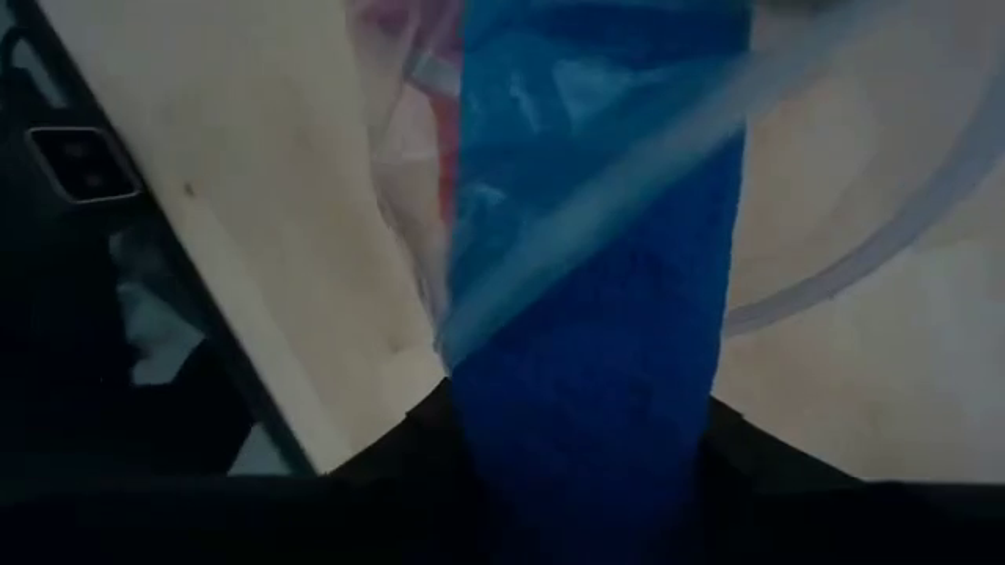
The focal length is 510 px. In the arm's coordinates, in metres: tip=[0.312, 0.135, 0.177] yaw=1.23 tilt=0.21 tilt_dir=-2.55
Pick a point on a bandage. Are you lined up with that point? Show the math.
Bandage: pixel (605, 314)
Spot straight below the gripper: (558, 371)
Error right in the picture ≈ 0.008 m
Error up in the picture ≈ 0.024 m
Picture right, in the arm's axes = (cos(yaw), sin(yaw)) = (cos(1.23), sin(1.23)) = (0.334, 0.942)
Picture up, in the arm's axes = (-sin(yaw), cos(yaw)) = (-0.942, 0.334)
Move = error right · picture right + error up · picture up = 0.008 · (0.334, 0.942) + 0.024 · (-0.942, 0.334) = (-0.020, 0.016) m
New position = tip + move = (0.312, 0.135) + (-0.020, 0.016) = (0.292, 0.151) m
Length of the move = √((-0.020)² + 0.016²) = 0.026 m
Lined up (within 0.02 m)? 0.026 ≥ 0.02, so no
